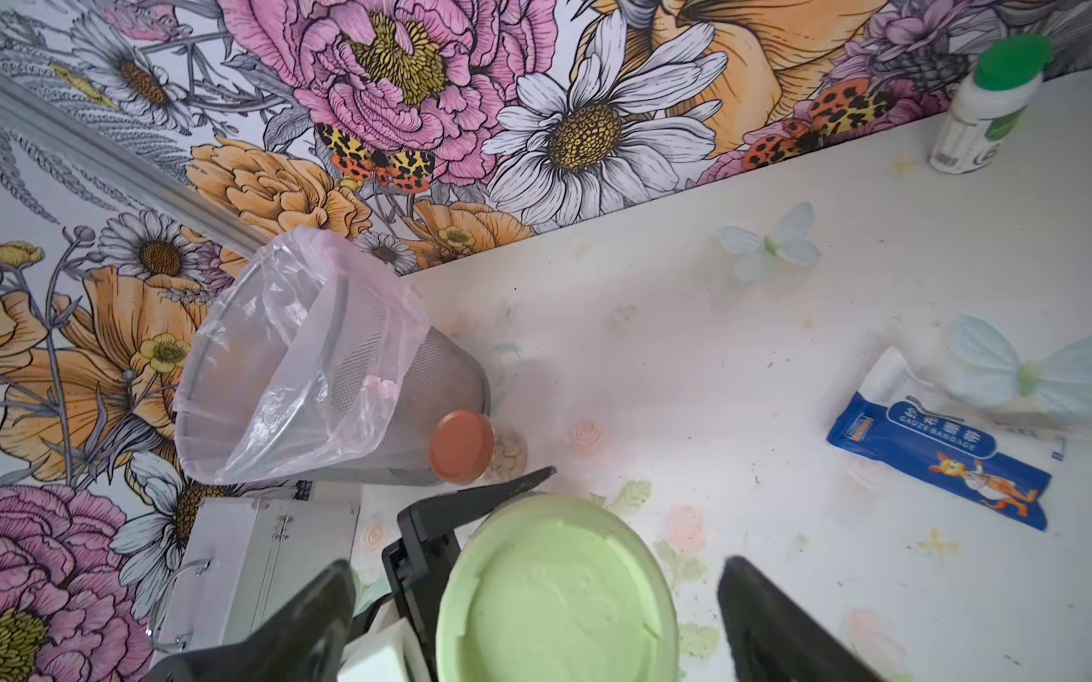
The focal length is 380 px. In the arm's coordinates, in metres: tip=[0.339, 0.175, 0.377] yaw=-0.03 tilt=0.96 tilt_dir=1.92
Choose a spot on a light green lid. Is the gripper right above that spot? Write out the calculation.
Light green lid: pixel (561, 597)
Spot straight below the gripper: (598, 563)
Error right in the picture ≈ -0.014 m
Error up in the picture ≈ -0.010 m
Picture right, in the arm's axes = (cos(yaw), sin(yaw)) = (cos(-0.03), sin(-0.03)) = (1.000, -0.030)
Picture up, in the arm's axes = (-sin(yaw), cos(yaw)) = (0.030, 1.000)
Move = error right × picture right + error up × picture up = -0.014 × (1.000, -0.030) + (-0.010) × (0.030, 1.000) = (-0.014, -0.010) m
Goal = tip + move = (0.339, 0.175) + (-0.014, -0.010) = (0.325, 0.165) m
Length of the move = √((-0.014)² + (-0.010)²) = 0.017 m
Lined up (within 0.02 m)? 0.017 < 0.02, so yes
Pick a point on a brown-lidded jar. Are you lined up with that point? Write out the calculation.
Brown-lidded jar: pixel (460, 446)
Spot straight below the gripper: (598, 563)
Error right in the picture ≈ -0.240 m
Error up in the picture ≈ 0.092 m
Picture right, in the arm's axes = (cos(yaw), sin(yaw)) = (cos(-0.03), sin(-0.03)) = (1.000, -0.030)
Picture up, in the arm's axes = (-sin(yaw), cos(yaw)) = (0.030, 1.000)
Move = error right × picture right + error up × picture up = -0.240 × (1.000, -0.030) + 0.092 × (0.030, 1.000) = (-0.237, 0.099) m
Goal = tip + move = (0.339, 0.175) + (-0.237, 0.099) = (0.102, 0.274) m
Length of the move = √((-0.237)² + 0.099²) = 0.257 m
Lined up (within 0.02 m)? 0.257 ≥ 0.02, so no
